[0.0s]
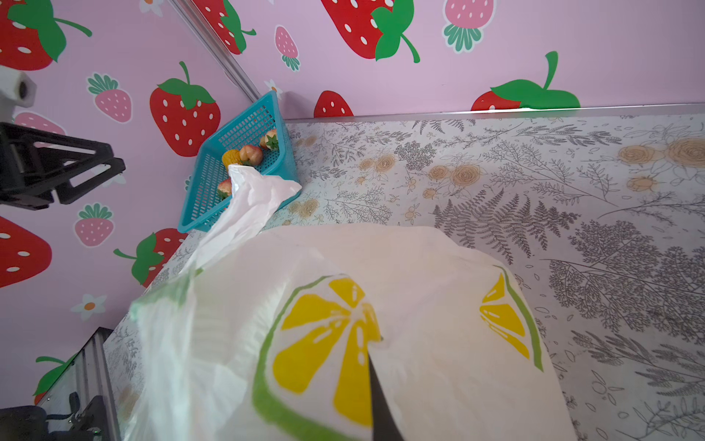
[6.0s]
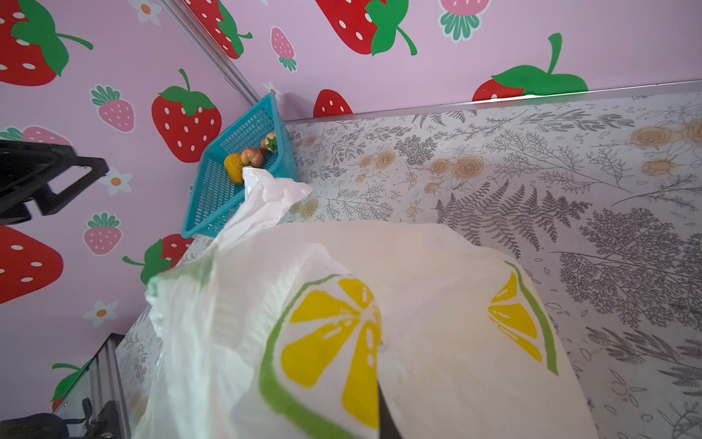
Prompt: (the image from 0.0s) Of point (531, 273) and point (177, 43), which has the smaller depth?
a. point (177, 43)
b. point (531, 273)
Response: b

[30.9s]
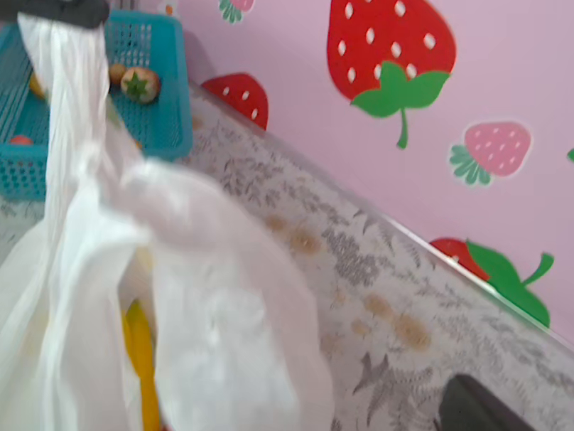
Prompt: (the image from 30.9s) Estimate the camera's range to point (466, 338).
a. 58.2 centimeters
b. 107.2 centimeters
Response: a

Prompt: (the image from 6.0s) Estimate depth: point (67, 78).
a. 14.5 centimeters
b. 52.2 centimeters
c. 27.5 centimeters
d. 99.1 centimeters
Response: b

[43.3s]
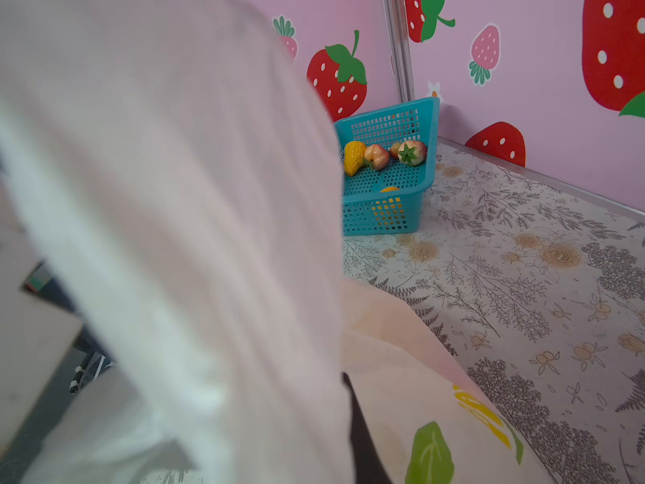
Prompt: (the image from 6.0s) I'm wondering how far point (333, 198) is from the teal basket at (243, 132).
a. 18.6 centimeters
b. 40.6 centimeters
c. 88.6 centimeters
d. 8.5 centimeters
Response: b

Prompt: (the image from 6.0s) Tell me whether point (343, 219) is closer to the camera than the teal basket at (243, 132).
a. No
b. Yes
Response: b

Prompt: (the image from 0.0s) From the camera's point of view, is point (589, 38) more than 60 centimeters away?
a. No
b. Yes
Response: a

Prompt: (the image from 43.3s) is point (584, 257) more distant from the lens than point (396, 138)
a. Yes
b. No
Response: b

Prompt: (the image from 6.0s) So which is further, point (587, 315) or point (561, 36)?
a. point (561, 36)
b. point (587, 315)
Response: a

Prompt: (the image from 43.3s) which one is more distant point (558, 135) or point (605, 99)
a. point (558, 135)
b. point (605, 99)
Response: a

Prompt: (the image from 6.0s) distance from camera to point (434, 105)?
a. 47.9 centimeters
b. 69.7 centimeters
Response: a

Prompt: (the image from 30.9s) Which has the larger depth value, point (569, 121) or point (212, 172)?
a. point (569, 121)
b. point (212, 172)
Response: b

